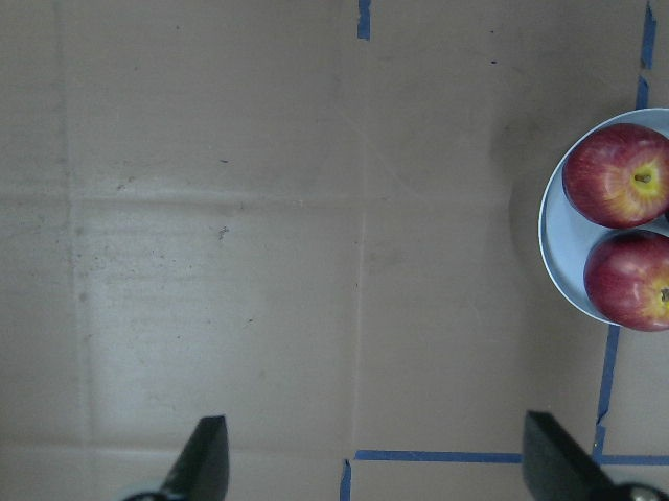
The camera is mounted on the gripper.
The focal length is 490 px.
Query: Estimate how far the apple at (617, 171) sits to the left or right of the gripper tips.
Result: Best guess: 7.3 in to the right.
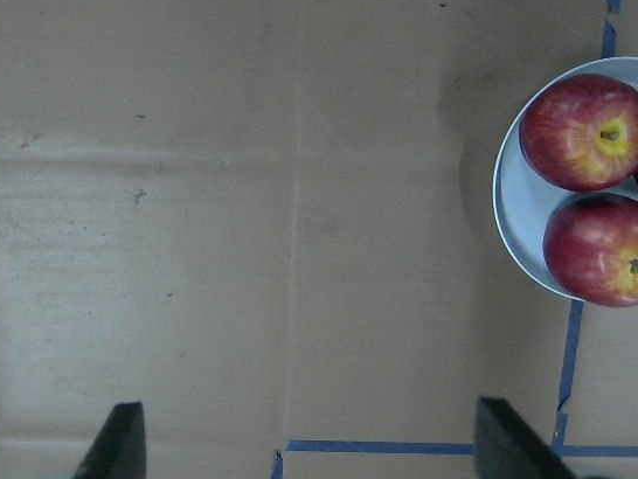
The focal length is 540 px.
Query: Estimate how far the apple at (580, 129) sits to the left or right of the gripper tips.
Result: Best guess: 7.3 in to the right.
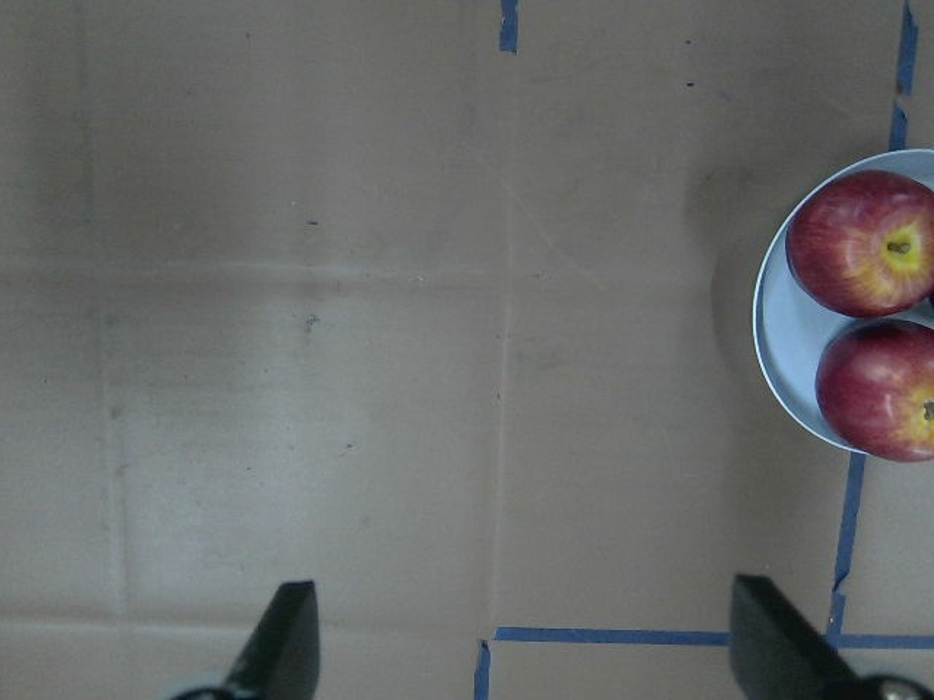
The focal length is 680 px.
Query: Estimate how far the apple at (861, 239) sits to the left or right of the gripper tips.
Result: Best guess: 7.3 in to the right.
